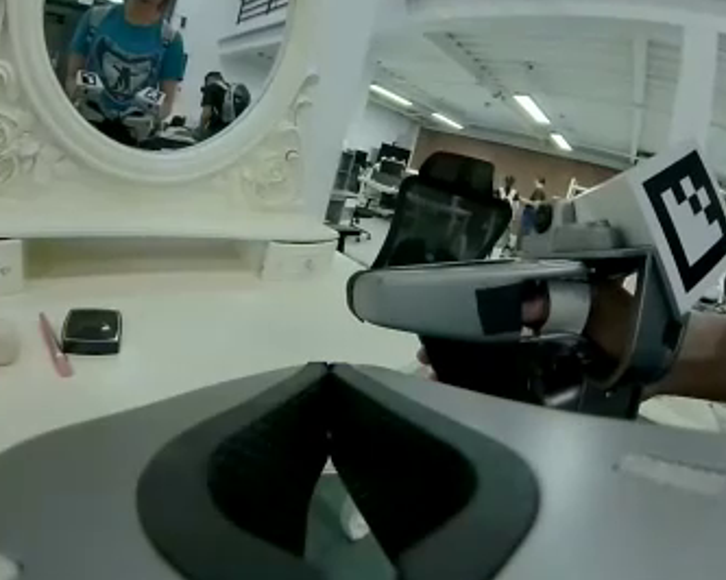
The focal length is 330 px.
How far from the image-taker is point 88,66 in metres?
0.329

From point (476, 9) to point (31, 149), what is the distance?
291.8 centimetres

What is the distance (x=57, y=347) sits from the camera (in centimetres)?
28.0

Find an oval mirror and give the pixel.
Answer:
[162, 18]

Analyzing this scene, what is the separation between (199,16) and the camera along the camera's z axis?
1.339ft

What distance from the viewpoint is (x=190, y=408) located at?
8.1 cm

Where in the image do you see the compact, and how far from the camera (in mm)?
(88, 328), 310 mm

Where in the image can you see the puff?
(3, 343)

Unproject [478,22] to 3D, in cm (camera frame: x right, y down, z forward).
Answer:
(102.2, -210.1, 207.4)

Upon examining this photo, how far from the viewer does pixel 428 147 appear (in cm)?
489.6

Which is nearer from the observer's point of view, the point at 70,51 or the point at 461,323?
the point at 461,323

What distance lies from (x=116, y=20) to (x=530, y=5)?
8.625 ft

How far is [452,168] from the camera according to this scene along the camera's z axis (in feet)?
4.449

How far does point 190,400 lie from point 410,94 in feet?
15.913

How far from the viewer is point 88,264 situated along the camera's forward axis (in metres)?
0.432

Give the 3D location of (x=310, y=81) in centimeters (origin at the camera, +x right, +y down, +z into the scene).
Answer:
(-10.3, -42.8, 58.5)

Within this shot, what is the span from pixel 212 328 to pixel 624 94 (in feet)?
13.753

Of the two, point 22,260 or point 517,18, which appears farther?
point 517,18

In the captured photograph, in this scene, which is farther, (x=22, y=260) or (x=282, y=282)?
(x=282, y=282)

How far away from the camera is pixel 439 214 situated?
1.393 metres
